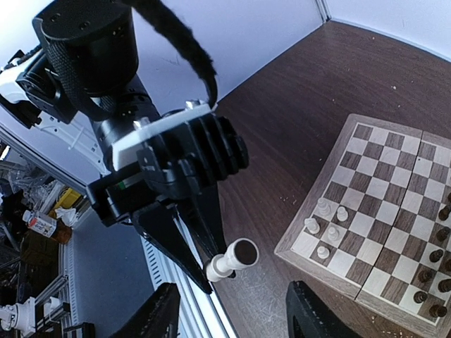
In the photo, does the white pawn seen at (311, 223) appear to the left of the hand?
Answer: no
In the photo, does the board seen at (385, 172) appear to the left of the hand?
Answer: no
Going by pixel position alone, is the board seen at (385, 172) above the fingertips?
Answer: Yes.
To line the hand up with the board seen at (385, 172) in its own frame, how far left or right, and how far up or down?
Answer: The alignment correction needed for the board seen at (385, 172) in the gripper frame is 23.8 cm to the right and 4.5 cm down.
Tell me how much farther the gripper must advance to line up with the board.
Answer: About 22.2 cm.
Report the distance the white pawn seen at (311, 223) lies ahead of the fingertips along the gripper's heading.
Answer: Looks like 18.3 cm.
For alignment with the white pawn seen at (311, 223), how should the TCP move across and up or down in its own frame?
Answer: Go 10.7 cm to the right and 10.3 cm down.
